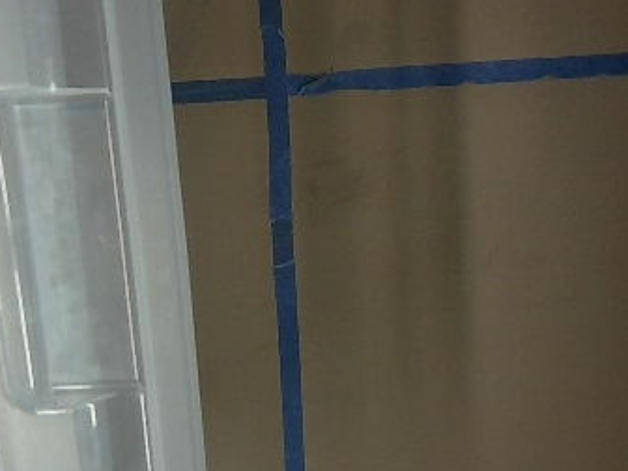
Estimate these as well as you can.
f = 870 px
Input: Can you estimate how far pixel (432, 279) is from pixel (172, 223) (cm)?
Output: 21.1 cm
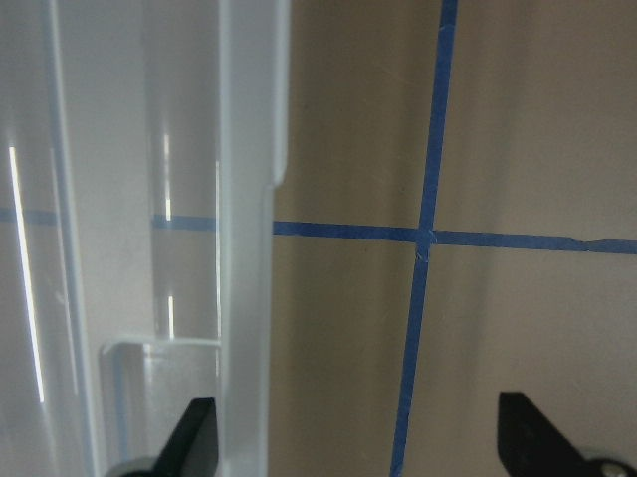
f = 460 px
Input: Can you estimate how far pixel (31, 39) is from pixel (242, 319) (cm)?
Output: 23.4 cm
